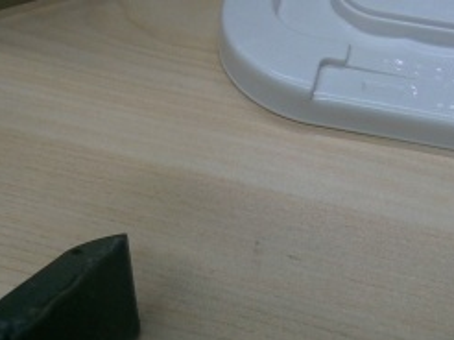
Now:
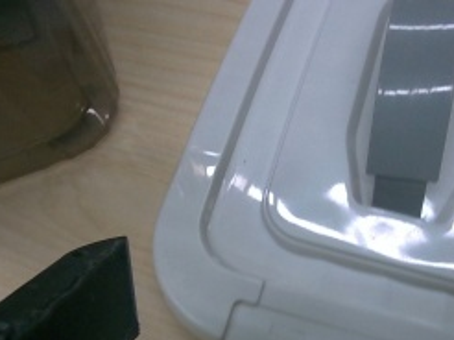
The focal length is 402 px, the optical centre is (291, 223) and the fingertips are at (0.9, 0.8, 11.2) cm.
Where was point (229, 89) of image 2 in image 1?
out of view
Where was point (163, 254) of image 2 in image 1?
[234, 22]
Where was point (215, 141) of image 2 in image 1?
out of view
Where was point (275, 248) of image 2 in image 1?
[351, 30]
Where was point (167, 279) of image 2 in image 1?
[242, 45]
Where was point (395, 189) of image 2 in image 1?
out of view
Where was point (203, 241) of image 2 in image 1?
[276, 15]
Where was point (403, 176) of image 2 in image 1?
out of view
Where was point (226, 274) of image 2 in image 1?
[307, 39]
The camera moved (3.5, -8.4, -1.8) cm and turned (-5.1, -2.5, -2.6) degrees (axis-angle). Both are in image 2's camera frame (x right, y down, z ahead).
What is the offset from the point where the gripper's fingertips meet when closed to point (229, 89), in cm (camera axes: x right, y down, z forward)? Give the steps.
In image 1: out of view, so can't triangulate
Estimated depth ~ 17.1 cm
Right of the camera = (x - centre x) * depth / focal length = (229 - 291) * 17.1 / 402 = -2.6 cm
Down from the camera = (y - centre y) * depth / focal length = (89 - 223) * 17.1 / 402 = -5.7 cm
Offset = (right, down, depth) - fingertips = (-2.6, -5.7, 17.1) - (0.9, 0.8, 11.2) = (-3.5, -6.5, 5.9) cm
Between the fingers? no
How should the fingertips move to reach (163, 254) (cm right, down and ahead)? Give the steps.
In image 1: (234, 22)
Lens distortion: small
Without the rotation = (234, 22) rotated by (5.1, 2.5, 2.6) degrees = (260, -26)
Parallax in y = -26 - 254 = -280 px
Pixels from centre = -26 - 223 = -249 px
Depth = (focal length * move down - pixels from centre * move ahead) / parallax = (402 * (-8.4) - (-249) * (-1.8)) / (-280) = (-3376.8 - 448.2) / (-280) = -3825 / (-280) = 13.7 cm
Right of the camera = (x - centre x) * depth / focal length = (163 - 291) * 13.7 / 402 = -4.4 cm
Down from the camera = (y - centre y) * depth / focal length = (254 - 223) * 13.7 / 402 = 1.1 cm
Offset = (right, down, depth) - fingertips = (-4.4, 1.1, 13.7) - (0.9, 0.8, 11.2) = (-5.3, 0.3, 2.5) cm
Between the fingers? no
